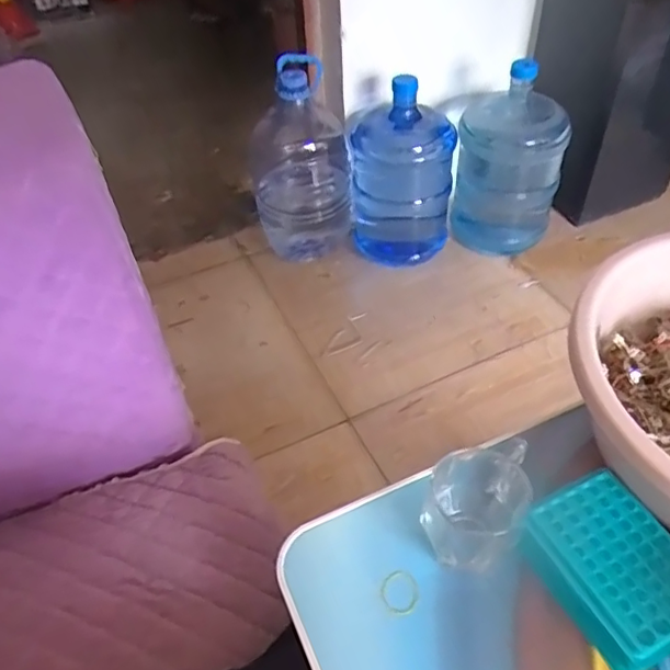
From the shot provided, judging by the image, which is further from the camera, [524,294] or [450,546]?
[524,294]

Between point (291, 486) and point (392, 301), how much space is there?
51.1cm

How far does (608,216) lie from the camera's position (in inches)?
62.50

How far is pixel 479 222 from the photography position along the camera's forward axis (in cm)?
157.1

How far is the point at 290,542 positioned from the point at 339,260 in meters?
1.107

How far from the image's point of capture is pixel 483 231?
1544mm

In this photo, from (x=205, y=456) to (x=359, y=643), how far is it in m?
0.284

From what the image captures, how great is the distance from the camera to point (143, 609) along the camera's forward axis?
0.560 meters

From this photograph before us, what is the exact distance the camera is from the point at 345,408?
49.37 inches

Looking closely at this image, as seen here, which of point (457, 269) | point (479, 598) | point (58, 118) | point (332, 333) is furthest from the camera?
point (457, 269)

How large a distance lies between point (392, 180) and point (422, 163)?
0.110m

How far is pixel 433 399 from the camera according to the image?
1252mm

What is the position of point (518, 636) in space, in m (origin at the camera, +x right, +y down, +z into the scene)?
(0.138, 0.227, 0.455)

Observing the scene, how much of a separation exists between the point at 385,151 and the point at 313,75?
235 mm

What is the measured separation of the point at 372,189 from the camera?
1.491 meters

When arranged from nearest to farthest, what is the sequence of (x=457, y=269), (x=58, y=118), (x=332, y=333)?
(x=58, y=118), (x=332, y=333), (x=457, y=269)

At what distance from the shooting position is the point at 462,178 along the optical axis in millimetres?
1603

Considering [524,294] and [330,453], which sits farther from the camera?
[524,294]

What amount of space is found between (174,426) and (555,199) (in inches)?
46.79

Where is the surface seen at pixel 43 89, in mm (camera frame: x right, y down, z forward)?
(-258, -218, 556)

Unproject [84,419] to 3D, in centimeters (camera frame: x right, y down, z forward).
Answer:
(-25.7, 8.7, 63.9)

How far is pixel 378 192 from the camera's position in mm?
1485

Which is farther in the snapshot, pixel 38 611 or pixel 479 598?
pixel 38 611
